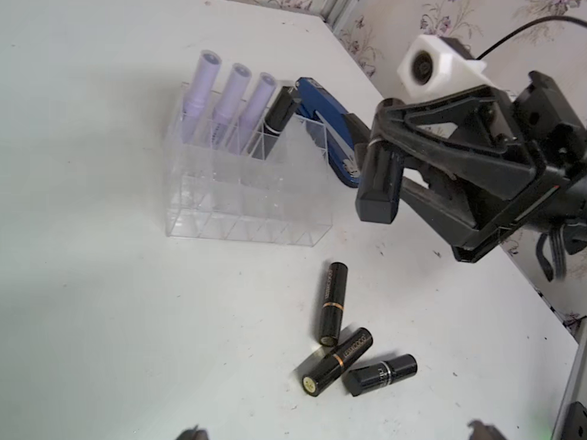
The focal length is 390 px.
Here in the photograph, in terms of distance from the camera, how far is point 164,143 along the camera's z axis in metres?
0.390

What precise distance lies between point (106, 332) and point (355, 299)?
22.2 cm

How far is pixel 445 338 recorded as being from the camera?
1.419 ft

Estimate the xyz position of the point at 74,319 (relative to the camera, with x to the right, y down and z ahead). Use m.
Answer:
(-0.139, 0.061, 0.276)

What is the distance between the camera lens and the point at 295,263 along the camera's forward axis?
39.1 centimetres

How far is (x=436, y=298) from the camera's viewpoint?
1.523 feet

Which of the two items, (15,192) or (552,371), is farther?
(552,371)

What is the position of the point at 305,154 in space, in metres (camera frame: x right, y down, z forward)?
(0.017, -0.075, 0.492)

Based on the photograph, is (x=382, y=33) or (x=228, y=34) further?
(x=382, y=33)

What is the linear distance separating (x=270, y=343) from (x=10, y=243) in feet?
0.622

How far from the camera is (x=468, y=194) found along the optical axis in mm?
228

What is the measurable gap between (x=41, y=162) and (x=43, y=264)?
0.277 feet

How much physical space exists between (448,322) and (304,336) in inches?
8.00

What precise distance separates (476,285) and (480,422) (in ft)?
0.605

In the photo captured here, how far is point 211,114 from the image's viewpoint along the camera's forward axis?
35.5 cm

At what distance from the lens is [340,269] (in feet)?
1.270

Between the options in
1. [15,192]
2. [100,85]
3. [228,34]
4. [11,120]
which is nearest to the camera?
[15,192]

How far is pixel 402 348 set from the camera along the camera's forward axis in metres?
0.394

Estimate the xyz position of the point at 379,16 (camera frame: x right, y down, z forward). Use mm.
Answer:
(176, -385, 782)

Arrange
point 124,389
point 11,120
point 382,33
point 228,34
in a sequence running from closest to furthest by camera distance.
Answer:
point 124,389
point 11,120
point 228,34
point 382,33

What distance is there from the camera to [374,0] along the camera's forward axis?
30.73 inches

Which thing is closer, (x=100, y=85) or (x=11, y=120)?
(x=11, y=120)

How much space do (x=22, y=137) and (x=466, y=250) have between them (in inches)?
13.31
